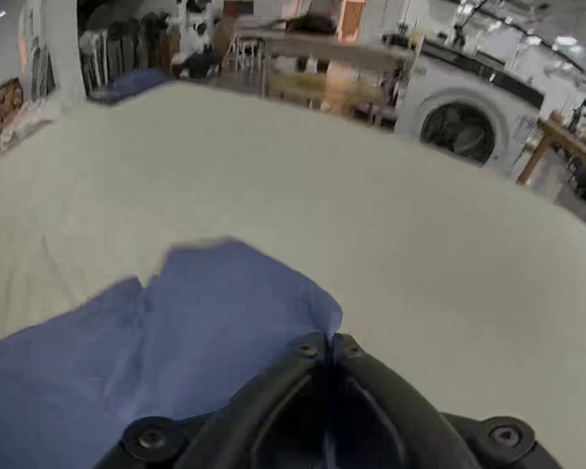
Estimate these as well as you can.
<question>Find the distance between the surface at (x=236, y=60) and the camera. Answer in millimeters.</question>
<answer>3548 millimeters.</answer>
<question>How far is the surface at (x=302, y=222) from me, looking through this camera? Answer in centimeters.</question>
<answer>30.4 centimeters.</answer>
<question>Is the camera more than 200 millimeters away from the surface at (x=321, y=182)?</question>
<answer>Yes.</answer>
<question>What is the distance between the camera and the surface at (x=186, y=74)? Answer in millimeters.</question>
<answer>2798 millimeters.</answer>
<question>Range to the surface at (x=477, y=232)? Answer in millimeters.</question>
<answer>317 millimeters.</answer>
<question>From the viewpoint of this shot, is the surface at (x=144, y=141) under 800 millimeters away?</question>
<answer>Yes.</answer>
